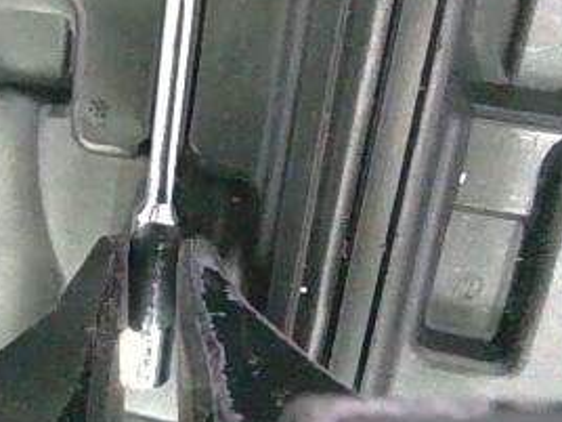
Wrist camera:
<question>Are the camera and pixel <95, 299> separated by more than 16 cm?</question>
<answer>no</answer>
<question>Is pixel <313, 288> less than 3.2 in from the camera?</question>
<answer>no</answer>
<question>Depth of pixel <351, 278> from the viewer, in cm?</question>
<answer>13.6 cm</answer>
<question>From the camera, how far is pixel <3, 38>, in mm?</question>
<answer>132 mm</answer>
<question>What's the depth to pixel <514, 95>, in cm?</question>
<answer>13.3 cm</answer>
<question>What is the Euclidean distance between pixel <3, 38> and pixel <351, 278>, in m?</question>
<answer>0.070 m</answer>
